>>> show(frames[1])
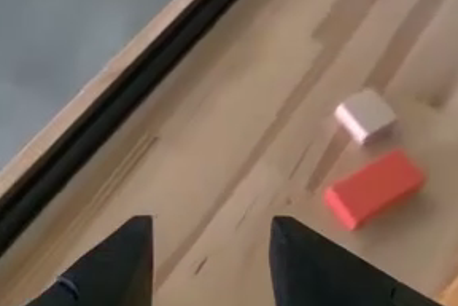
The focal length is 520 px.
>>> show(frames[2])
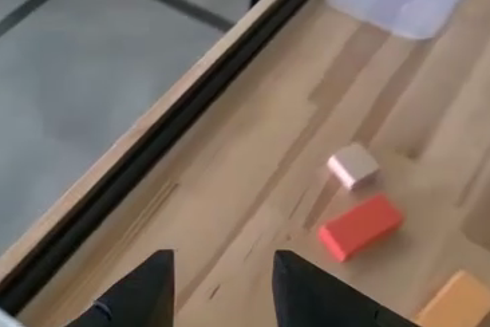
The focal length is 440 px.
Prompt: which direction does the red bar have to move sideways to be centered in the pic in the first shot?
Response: left

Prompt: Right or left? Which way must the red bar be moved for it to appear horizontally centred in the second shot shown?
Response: left

